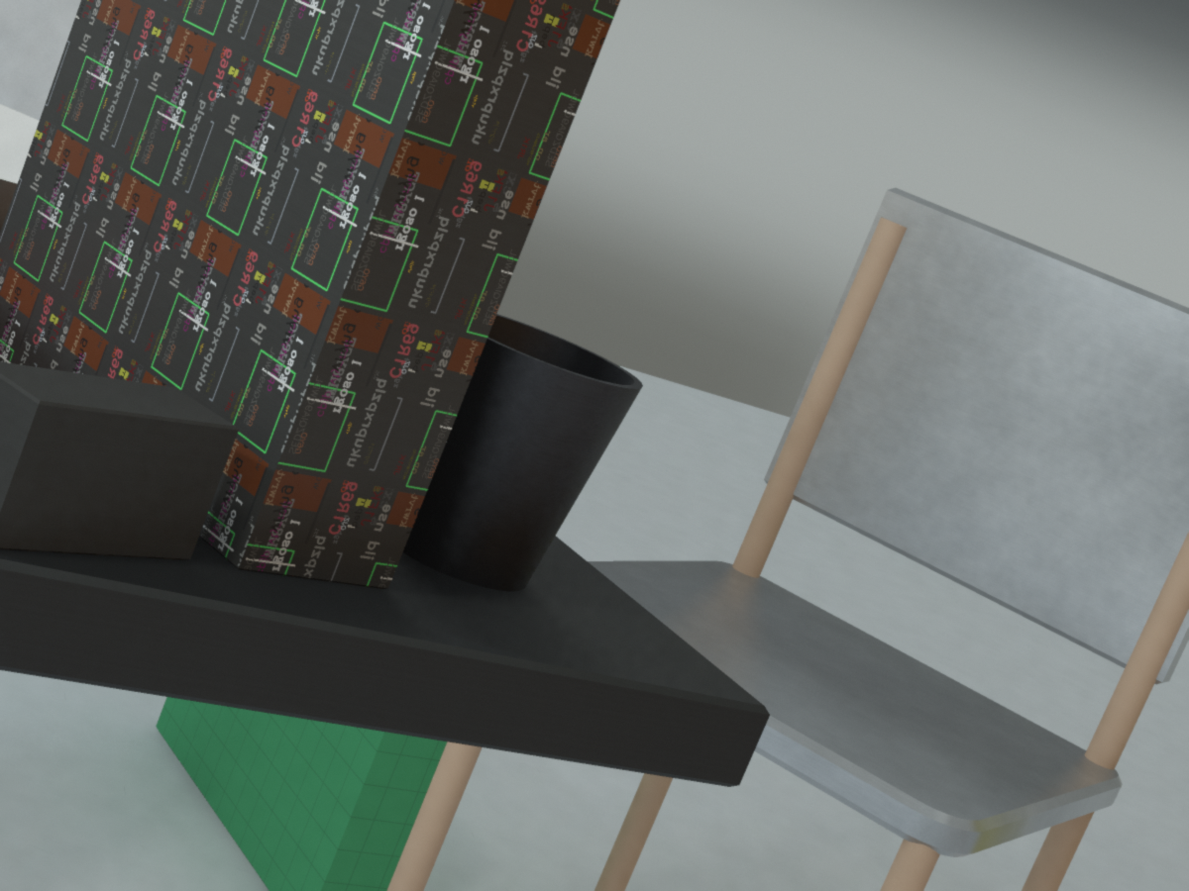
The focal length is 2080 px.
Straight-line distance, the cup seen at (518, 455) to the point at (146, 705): 1.771 metres.
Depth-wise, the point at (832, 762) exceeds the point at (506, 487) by 0.837 metres.
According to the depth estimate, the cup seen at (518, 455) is 0.666 metres from the camera.
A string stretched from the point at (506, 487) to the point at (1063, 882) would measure 2.587 metres.
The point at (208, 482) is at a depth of 0.580 metres.
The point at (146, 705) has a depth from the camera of 2.345 metres.
